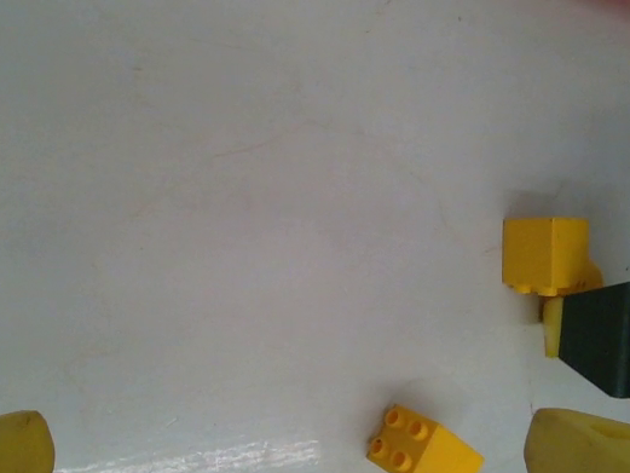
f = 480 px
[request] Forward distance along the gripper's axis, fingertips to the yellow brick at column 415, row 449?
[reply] About 3.6 inches.
